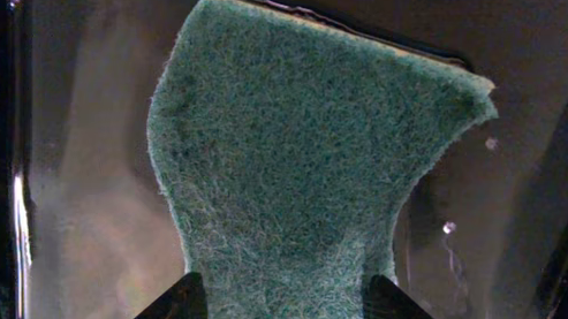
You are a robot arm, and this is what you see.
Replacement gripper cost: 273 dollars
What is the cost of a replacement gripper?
273 dollars

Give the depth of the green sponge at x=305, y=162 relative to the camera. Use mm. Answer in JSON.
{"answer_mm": 103}

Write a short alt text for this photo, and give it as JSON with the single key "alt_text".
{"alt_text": "A green, fuzzy-textured piece of material on a dark, shiny surface, with dark gripper tips at the bottom edge."}

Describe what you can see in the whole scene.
A green piece of fibrous material, like a scouring pad or sponge, lies on a dark, glossy surface that reflects some light. Two dark gripper tips show at the bottom edge, one on either side of the material.

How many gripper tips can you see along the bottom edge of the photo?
There are two gripper tips at the bottom edge.

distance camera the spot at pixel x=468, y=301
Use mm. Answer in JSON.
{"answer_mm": 120}

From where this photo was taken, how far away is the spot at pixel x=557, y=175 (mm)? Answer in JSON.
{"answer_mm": 107}

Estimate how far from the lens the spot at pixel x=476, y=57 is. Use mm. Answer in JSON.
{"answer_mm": 99}

